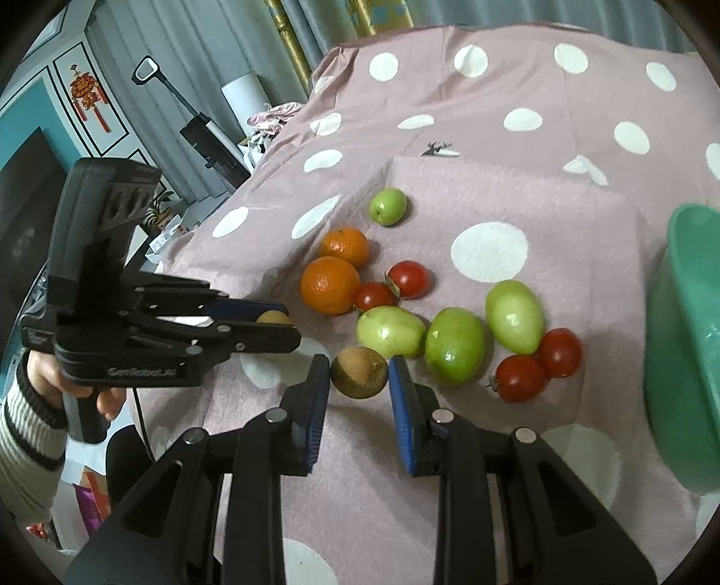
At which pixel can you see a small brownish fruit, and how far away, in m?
(359, 371), 0.115 m

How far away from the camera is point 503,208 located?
0.755 feet

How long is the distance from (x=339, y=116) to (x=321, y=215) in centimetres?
38.2

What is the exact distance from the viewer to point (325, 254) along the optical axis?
0.237 metres

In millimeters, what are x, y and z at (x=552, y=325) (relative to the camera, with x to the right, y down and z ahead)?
(123, 21, 147)

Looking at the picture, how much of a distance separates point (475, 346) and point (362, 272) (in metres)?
0.131

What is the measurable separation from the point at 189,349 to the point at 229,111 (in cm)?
158.4

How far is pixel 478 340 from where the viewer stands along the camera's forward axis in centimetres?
14.3

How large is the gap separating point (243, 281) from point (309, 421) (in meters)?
0.217

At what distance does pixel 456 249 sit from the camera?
22.7 cm

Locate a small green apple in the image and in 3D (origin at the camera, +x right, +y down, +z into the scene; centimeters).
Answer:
(387, 206), at (2.5, -8.5, 25.8)

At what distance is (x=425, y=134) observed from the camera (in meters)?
0.394

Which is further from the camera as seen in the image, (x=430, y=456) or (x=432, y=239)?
(x=432, y=239)

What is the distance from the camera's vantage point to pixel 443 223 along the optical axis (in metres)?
0.253

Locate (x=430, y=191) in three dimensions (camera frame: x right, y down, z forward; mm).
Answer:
(74, -109, 274)

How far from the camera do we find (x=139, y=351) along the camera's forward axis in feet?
0.293

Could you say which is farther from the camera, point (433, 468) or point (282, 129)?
point (282, 129)

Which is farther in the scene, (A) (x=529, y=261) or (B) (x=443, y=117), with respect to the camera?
(B) (x=443, y=117)

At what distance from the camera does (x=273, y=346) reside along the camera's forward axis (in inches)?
6.03
